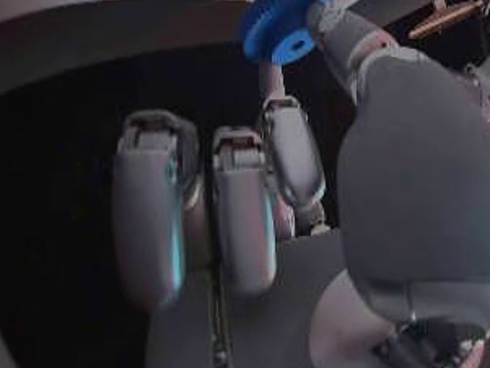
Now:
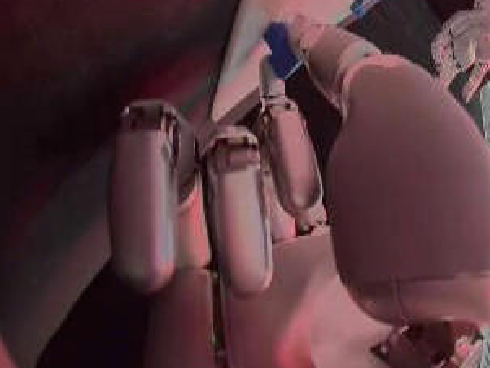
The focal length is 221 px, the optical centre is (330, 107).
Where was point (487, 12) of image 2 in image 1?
[479, 82]
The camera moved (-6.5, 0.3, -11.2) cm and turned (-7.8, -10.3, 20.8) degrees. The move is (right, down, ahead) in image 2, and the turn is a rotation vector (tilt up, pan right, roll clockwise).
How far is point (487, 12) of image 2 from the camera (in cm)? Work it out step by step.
Same point in image 1: (479, 82)
Lens distortion: too large to triangulate
Estimated depth ≈ 32.4 cm
